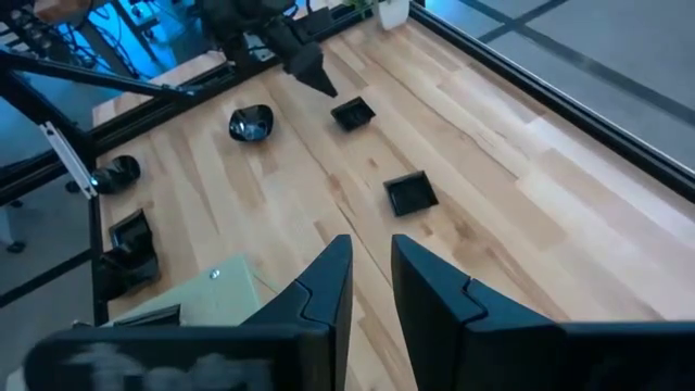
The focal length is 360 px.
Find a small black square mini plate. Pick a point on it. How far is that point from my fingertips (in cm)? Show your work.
Where the fingertips would meet: at (381, 253), depth: about 10.9 cm
Small black square mini plate: at (408, 189), depth: about 50.8 cm
Forward = object depth - fingertip depth = 50.8 - 10.9 = 39.9 cm
Right of the fingertips: about 7.8 cm
Down from the fingertips: about -2.4 cm
Straight-line distance = sqrt(forward^2 + right^2 + down^2) = sqrt(39.9^2 + 7.8^2 + (-2.4)^2) = 40.7 cm
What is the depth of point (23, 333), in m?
1.475
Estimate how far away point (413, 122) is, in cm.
59.2
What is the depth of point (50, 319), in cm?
148.7
